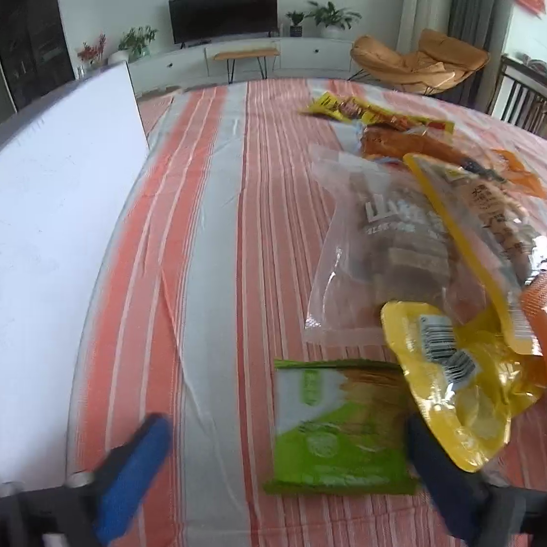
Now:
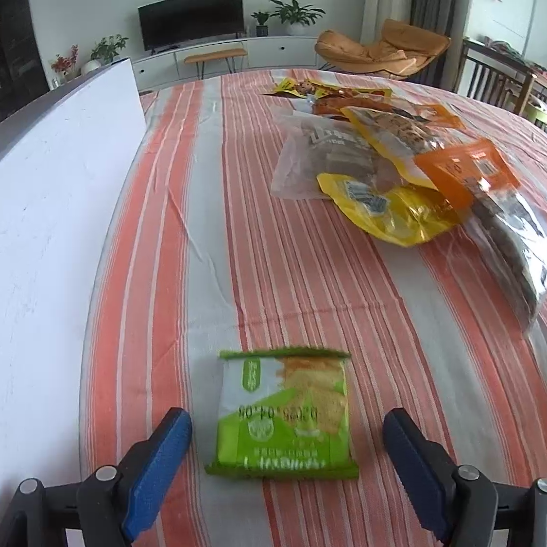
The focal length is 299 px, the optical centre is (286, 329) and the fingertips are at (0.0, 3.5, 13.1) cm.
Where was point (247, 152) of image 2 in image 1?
[272, 213]
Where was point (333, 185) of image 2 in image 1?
[403, 326]
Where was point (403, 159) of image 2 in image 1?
[501, 284]
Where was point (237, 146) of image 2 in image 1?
[260, 199]
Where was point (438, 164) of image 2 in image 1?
[546, 306]
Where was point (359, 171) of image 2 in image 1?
[434, 287]
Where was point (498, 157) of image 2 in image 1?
out of view
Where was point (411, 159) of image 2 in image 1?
[517, 297]
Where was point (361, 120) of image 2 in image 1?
[432, 181]
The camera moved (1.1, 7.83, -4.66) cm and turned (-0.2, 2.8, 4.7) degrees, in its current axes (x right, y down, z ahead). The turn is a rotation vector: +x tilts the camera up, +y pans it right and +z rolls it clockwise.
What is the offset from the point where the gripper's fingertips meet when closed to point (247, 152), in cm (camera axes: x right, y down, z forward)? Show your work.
In image 1: (272, 213)
Lens distortion: too large to triangulate
Depth ≈ 21.5 cm
Right of the camera ≈ -3.3 cm
Down from the camera ≈ -14.7 cm
Offset = (right, down, depth) - fingertips = (-3.3, -14.7, 21.5) - (0.0, 3.5, 13.1) = (-3.3, -18.2, 8.4) cm
Would the fingertips close on that exact spot? no
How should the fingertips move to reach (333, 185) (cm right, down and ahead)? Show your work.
In image 1: (403, 326)
Lens distortion: too large to triangulate
Depth ≈ 15.1 cm
Right of the camera ≈ 2.6 cm
Down from the camera ≈ -8.0 cm
Offset = (right, down, depth) - fingertips = (2.6, -8.0, 15.1) - (0.0, 3.5, 13.1) = (2.6, -11.5, 2.0) cm
Would the fingertips close on that exact spot? no
